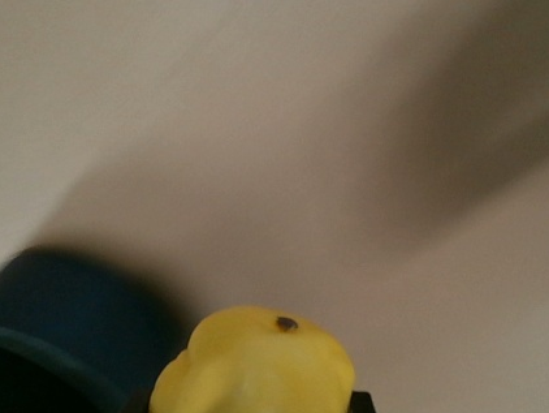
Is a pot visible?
yep
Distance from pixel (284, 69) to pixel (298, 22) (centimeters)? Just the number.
2.3
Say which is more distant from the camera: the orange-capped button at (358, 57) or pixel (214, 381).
no orange-capped button visible
